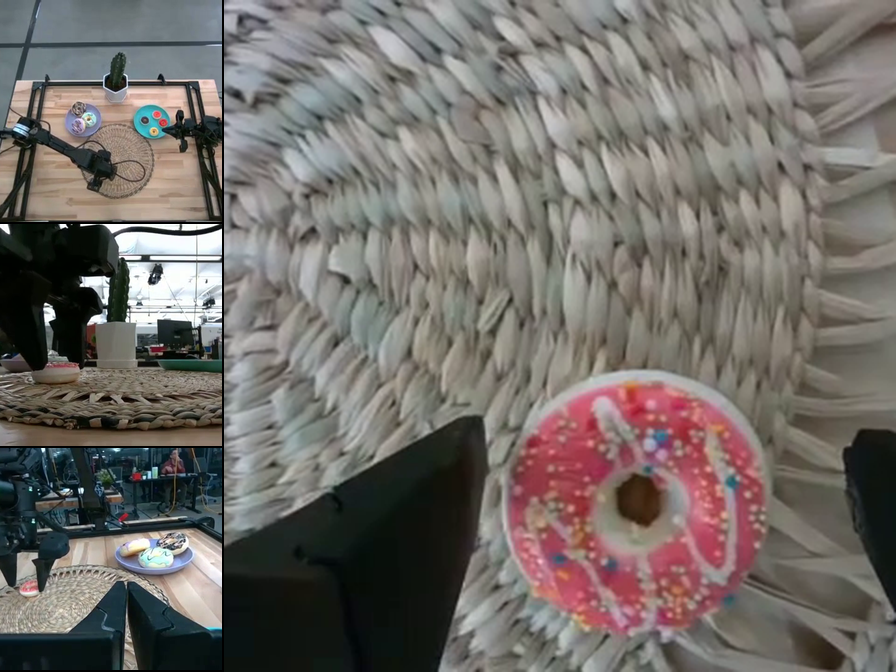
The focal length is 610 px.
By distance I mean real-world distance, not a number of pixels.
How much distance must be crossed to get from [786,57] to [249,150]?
0.107m

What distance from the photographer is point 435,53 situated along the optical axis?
0.394ft

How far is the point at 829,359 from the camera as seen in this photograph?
0.384ft

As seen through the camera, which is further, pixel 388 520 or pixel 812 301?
pixel 812 301

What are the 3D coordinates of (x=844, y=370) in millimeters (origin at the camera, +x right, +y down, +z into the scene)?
(57, 7, 117)

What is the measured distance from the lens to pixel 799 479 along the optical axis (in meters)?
0.118

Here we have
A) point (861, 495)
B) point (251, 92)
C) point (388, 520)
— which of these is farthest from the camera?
point (251, 92)

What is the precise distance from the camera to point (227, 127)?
12.4 centimetres

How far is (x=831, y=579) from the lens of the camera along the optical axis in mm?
120

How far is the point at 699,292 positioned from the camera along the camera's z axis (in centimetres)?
11.8

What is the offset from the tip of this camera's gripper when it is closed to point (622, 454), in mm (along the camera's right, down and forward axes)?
(-10, 1, -4)

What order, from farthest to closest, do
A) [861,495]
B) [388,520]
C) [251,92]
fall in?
[251,92] → [861,495] → [388,520]

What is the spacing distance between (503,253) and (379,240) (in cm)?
2.4

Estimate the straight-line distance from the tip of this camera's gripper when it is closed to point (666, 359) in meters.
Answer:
0.019

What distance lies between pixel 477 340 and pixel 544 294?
0.016 metres

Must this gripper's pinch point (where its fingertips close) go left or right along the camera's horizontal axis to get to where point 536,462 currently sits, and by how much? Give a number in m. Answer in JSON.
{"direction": "left", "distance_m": 0.024}

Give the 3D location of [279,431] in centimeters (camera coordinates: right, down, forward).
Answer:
(-5.6, 1.9, 12.7)

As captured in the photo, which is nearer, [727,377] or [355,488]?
[355,488]

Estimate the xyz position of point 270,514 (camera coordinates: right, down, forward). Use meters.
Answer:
(-0.059, 0.036, 0.128)

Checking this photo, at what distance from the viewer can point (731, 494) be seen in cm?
10.1

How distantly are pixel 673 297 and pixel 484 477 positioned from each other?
0.049 meters

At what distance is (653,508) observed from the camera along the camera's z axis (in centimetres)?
10.7

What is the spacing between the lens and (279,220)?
0.124 metres

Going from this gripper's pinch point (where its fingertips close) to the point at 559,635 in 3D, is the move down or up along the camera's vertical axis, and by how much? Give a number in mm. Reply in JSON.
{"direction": "down", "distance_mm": 42}

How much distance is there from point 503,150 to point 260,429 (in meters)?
0.074

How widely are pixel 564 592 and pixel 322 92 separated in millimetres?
104

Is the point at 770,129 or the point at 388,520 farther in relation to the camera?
the point at 770,129
